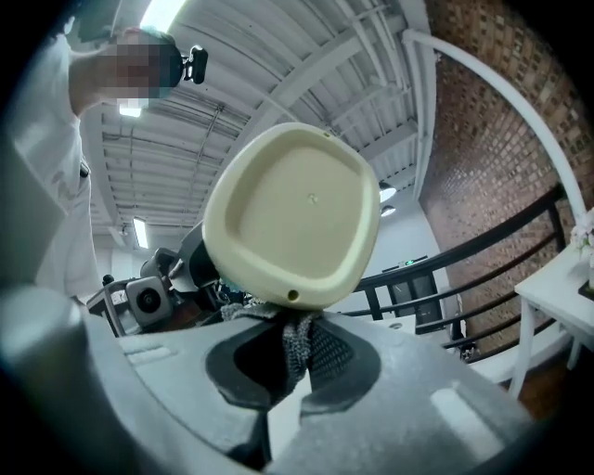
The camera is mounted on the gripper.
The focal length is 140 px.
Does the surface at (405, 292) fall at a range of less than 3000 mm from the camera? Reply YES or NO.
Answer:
NO
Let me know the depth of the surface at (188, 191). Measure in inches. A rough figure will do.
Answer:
81 in, roughly.
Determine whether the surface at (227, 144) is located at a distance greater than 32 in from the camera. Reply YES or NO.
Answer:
YES
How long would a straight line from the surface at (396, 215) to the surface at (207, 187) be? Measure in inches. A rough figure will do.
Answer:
Somewhere around 240 in.
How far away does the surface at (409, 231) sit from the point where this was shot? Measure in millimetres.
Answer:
Maybe 4575 mm.
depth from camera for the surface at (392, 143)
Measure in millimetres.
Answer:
1964 mm, roughly.
